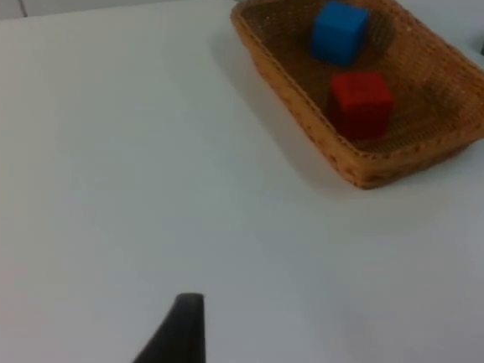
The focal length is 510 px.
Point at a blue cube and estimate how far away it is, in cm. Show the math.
Position in the image: (339, 30)
Endpoints: (313, 27), (363, 39)
Span in the image = √((363 − 313)² + (39 − 27)²) = 51 px
Actual span ≈ 6.4 cm
Distance from the camera = focal length × actual span ÷ span in the image = 510 × 6.4 ÷ 51 = 64.0 cm
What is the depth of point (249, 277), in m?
0.445
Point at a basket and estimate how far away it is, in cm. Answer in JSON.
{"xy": [436, 86], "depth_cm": 56.7}
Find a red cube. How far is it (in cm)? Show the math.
Position in the image: (360, 107)
Endpoints: (360, 72), (360, 139)
Span in the image = 139 − 72 = 67 px
Actual span ≈ 6.8 cm
Distance from the camera = focal length × actual span ÷ span in the image = 510 × 6.8 ÷ 67 = 51.8 cm
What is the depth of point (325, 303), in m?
0.430
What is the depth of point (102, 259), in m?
0.455
